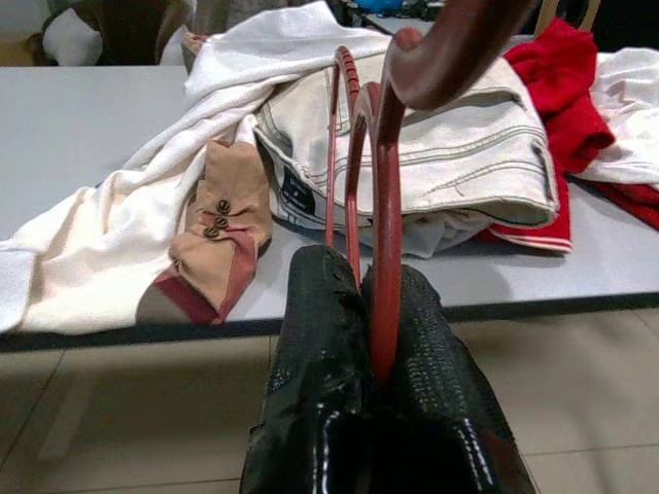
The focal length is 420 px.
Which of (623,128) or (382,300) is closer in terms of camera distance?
(382,300)

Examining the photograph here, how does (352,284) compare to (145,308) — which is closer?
(352,284)

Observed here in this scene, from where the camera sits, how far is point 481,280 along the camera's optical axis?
0.269m

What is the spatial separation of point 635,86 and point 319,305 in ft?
1.550

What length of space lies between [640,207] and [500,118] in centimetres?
14.9

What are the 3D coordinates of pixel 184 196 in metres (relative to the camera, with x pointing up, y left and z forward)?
(0.037, 0.104, 0.296)

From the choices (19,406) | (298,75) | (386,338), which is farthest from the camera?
(19,406)

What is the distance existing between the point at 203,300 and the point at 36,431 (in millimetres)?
906

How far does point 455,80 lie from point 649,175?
0.369 meters

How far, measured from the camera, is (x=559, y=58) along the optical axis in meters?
0.426

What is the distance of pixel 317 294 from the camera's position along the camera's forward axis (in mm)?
71

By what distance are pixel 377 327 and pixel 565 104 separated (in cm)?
43.1

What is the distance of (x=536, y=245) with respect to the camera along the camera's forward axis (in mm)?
281

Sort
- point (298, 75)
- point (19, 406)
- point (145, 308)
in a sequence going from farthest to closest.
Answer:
point (19, 406), point (298, 75), point (145, 308)

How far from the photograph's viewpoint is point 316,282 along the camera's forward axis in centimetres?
7.5

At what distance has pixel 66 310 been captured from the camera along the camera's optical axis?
240 millimetres

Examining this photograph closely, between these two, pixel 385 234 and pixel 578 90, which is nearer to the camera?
pixel 385 234

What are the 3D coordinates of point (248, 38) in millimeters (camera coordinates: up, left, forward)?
(198, 77, 389)

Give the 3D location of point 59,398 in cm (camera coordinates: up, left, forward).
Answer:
(-33.8, 60.7, 92.8)

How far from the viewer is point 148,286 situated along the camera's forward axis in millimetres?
253

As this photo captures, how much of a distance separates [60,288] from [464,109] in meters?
0.297

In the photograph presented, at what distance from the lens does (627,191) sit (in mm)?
341

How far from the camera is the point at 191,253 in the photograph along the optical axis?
0.254m
